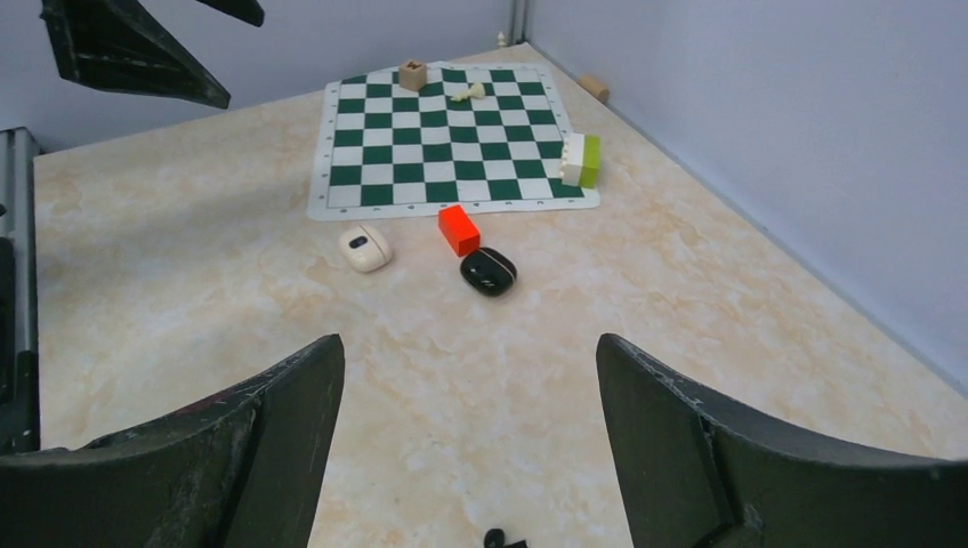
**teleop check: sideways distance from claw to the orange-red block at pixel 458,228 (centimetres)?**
left by 2.2

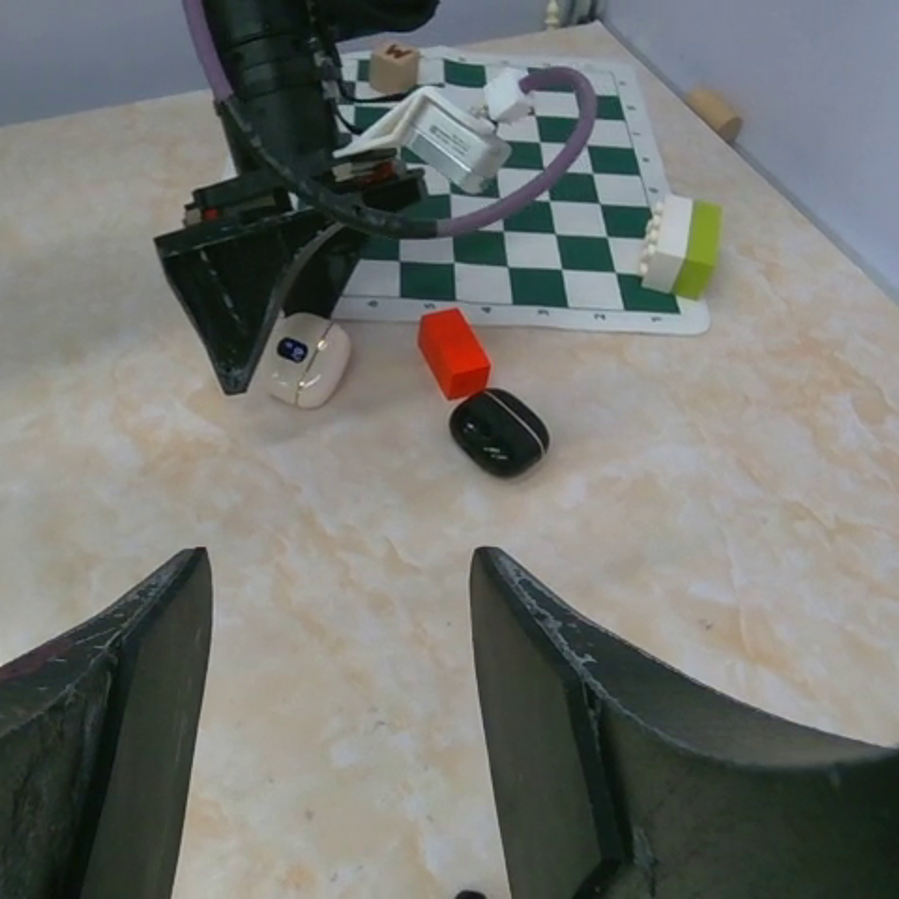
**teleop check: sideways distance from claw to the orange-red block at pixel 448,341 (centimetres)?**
right by 5.5

